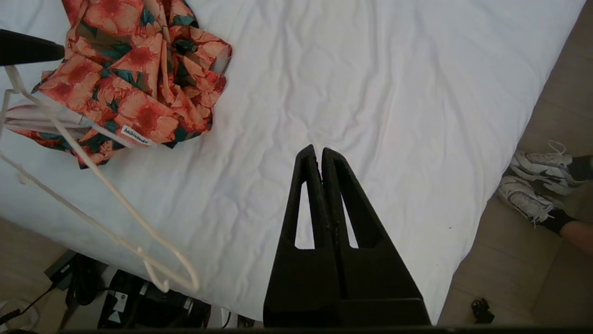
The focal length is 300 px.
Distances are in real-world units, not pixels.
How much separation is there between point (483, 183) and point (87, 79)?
0.75m

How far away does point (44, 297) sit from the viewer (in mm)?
1289

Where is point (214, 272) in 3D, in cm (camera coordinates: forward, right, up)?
(59.4, -16.3, -21.2)

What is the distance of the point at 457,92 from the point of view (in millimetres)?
580

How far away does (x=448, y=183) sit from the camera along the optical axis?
0.59m

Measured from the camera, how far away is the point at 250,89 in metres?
0.58

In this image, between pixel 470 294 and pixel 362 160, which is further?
pixel 470 294

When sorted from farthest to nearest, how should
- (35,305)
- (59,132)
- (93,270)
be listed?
(35,305)
(93,270)
(59,132)

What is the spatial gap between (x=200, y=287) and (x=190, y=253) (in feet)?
0.24

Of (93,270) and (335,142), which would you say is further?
(93,270)

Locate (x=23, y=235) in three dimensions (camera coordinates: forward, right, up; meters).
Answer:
(1.286, -1.182, -0.298)

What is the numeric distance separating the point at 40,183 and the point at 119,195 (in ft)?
0.53

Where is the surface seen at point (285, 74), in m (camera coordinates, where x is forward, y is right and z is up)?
(0.580, -0.021, 0.179)

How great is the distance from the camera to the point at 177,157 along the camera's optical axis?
58.6 cm

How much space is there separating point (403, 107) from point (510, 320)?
3.928 feet

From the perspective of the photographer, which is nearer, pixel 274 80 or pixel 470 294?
pixel 274 80

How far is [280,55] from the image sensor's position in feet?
1.90

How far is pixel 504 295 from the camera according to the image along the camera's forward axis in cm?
121.6

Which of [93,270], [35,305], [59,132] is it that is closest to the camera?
[59,132]

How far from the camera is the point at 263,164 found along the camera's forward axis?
1.930 ft

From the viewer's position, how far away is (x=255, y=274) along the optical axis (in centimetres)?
59.3

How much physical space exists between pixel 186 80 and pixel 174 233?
0.29m

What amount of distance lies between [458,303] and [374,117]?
1.05 m
